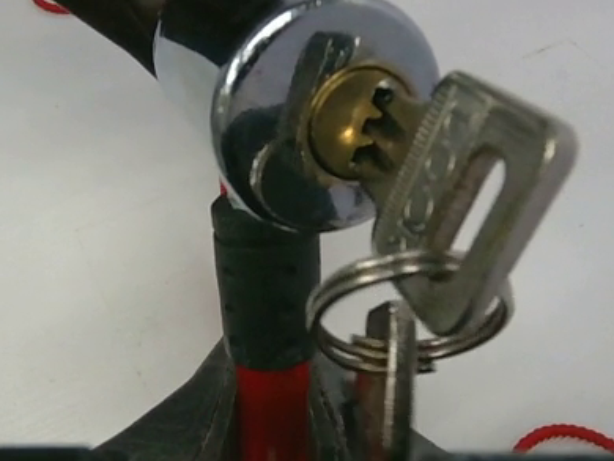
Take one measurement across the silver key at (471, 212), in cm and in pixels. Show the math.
Physical size: about 1.7 cm
Edge pixels: (398, 170), (525, 243)
Size in pixels = sqrt((525 - 398)^2 + (243 - 170)^2) = 146 px
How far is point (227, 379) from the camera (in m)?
0.110
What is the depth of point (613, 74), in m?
0.388
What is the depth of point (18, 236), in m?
0.310
